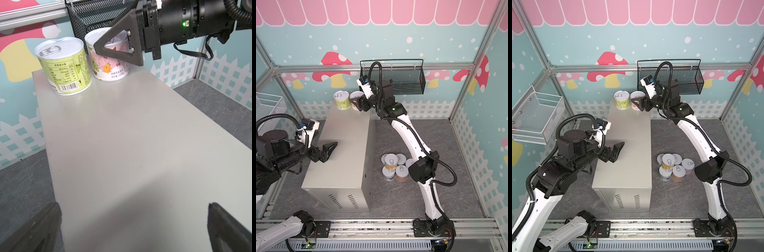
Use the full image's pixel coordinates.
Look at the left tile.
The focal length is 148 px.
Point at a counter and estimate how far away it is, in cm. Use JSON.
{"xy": [135, 149], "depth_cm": 18.0}
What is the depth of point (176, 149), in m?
0.177
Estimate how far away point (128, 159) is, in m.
0.172
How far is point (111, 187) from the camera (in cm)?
15.2
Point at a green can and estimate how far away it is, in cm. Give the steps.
Location: (65, 68)
Opposite edges: (43, 71), (87, 61)
Span in pixels = √((87 - 43)² + (71 - 61)²) = 45 px
Actual span ≈ 7.0 cm
Depth = focal length × actual span / span in pixels = 148 × 7.0 / 45 = 23.0 cm
